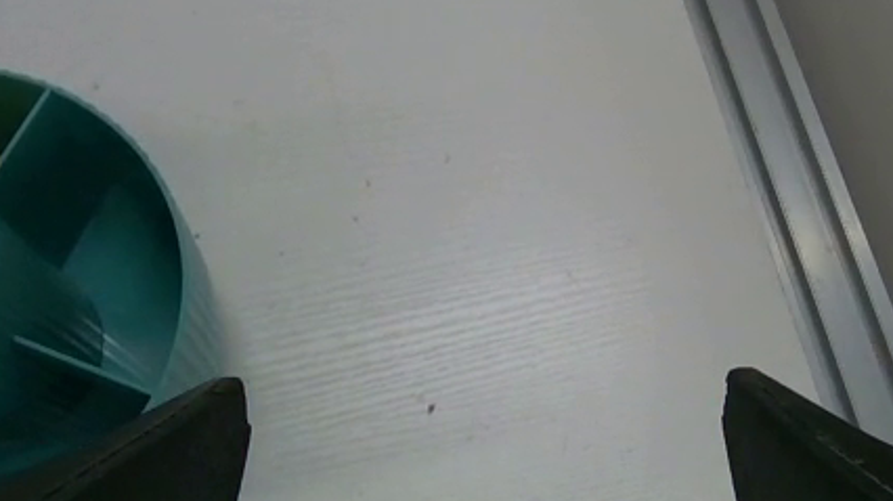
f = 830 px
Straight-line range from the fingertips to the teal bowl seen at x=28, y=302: 15.3 cm.
